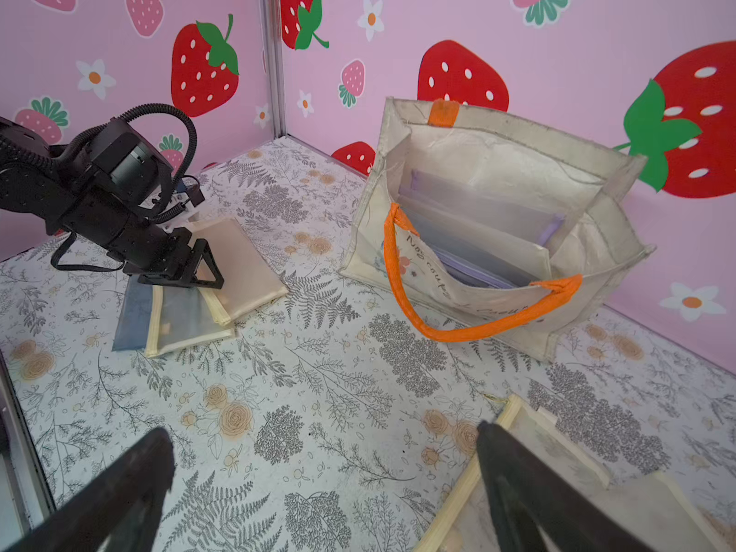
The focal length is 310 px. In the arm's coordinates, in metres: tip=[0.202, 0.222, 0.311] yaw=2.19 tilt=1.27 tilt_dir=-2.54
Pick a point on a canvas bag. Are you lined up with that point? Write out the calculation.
Canvas bag: at (499, 305)
Spot straight below the gripper: below the picture
Error right in the picture ≈ 0.186 m
Error up in the picture ≈ 0.175 m
Picture right, in the arm's axes = (cos(yaw), sin(yaw)) = (cos(2.19), sin(2.19)) = (-0.580, 0.814)
Picture up, in the arm's axes = (-sin(yaw), cos(yaw)) = (-0.814, -0.580)
Move = error right × picture right + error up × picture up = 0.186 × (-0.580, 0.814) + 0.175 × (-0.814, -0.580) = (-0.250, 0.050) m
Target = tip + move = (0.202, 0.222) + (-0.250, 0.050) = (-0.048, 0.272) m
Distance to move = √((-0.250)² + 0.050²) = 0.255 m
Lined up (within 0.02 m)? 0.255 ≥ 0.02, so no
